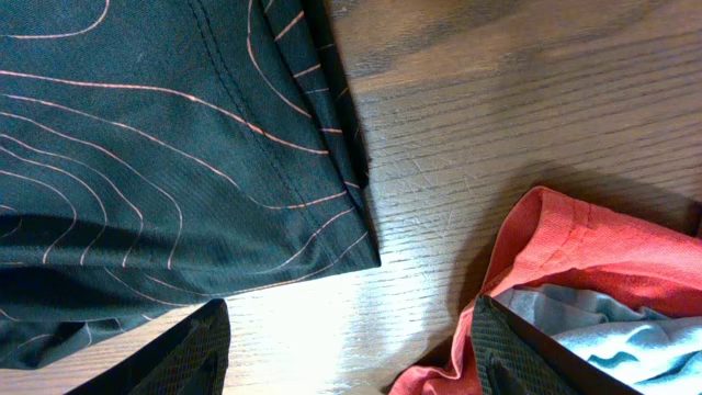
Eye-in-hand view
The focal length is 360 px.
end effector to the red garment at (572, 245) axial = 4.3 centimetres
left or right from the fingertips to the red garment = right
